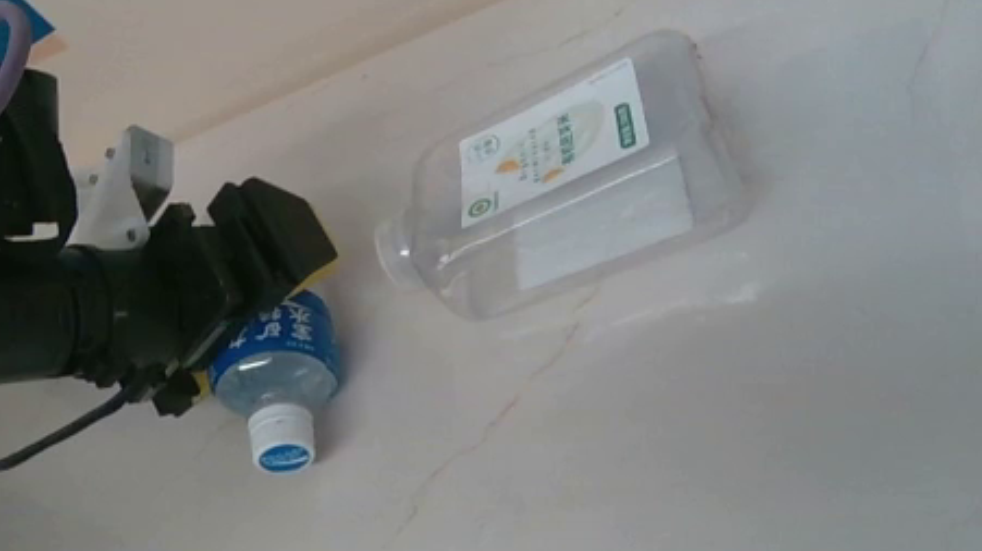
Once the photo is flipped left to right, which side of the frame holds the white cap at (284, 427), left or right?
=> Right
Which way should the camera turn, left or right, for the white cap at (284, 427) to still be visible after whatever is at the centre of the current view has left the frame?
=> Left
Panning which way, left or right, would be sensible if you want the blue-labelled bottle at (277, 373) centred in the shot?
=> Left
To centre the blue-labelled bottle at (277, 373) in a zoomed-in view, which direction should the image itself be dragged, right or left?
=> Right
